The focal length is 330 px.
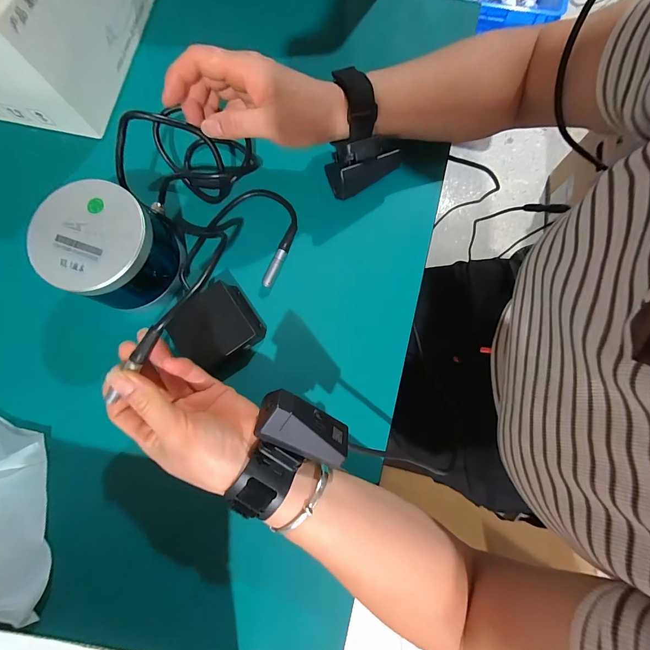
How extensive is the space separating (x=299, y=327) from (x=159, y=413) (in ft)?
0.502

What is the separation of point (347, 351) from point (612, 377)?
8.11 inches

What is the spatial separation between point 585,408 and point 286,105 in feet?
1.019

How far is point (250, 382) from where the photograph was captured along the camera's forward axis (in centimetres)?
32.3

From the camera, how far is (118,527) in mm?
308

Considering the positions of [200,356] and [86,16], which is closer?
[200,356]

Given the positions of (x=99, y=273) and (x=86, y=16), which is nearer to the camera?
(x=99, y=273)

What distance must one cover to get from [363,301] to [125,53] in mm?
406

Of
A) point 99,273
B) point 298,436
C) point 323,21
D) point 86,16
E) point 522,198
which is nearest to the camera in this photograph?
point 298,436

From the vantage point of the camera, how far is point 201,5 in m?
0.426

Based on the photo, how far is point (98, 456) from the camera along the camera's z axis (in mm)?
323

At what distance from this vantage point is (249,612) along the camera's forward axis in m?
0.285

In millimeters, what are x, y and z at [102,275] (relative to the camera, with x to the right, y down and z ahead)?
(-181, -40, 274)

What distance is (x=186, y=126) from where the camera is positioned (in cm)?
29.4

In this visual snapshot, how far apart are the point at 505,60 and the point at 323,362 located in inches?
13.16

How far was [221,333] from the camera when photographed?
0.326 metres

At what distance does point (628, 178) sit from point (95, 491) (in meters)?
0.501

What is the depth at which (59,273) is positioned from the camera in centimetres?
27.8

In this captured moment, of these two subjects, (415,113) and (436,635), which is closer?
(436,635)

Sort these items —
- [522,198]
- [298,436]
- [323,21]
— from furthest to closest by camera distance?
[522,198] > [323,21] > [298,436]

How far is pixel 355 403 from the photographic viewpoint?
0.319 meters

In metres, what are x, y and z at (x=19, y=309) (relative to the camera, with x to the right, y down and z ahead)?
(-0.326, -0.015, 0.360)

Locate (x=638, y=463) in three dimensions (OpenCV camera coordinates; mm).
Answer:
(166, 73, 169)
